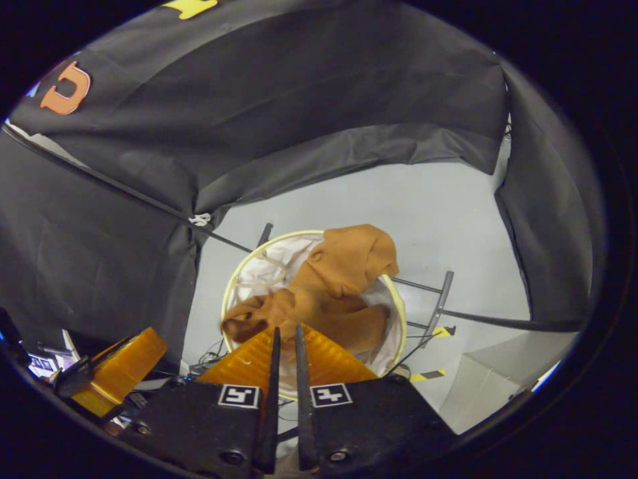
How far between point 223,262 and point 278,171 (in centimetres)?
58.5

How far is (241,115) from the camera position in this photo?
1.898 ft

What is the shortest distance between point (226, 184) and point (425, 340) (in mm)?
1167

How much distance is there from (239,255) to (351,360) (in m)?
0.963

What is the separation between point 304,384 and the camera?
74mm

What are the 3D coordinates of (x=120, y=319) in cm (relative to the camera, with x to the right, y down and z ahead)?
(-95.3, 45.4, 62.8)

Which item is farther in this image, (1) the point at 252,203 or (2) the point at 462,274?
(1) the point at 252,203

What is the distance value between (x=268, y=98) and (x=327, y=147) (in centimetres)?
36.3

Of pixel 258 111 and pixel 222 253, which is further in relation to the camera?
pixel 222 253

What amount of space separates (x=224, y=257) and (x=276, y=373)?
1044 mm

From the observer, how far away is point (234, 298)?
0.398 m

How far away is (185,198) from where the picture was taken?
3.265ft

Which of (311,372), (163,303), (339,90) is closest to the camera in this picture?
(311,372)

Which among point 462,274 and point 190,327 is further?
point 190,327

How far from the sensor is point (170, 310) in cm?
93.5

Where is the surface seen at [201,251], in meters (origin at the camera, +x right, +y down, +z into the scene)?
(-0.700, 0.078, 1.140)

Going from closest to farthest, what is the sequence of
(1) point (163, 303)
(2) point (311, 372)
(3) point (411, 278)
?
1. (2) point (311, 372)
2. (3) point (411, 278)
3. (1) point (163, 303)

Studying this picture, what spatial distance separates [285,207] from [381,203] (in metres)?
0.444

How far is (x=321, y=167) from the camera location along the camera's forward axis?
883 mm

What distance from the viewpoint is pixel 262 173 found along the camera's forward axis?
0.938 meters

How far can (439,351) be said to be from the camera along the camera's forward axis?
0.497 meters

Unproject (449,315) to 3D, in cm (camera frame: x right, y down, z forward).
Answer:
(42.8, 26.1, 54.7)

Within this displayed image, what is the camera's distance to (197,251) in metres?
1.134
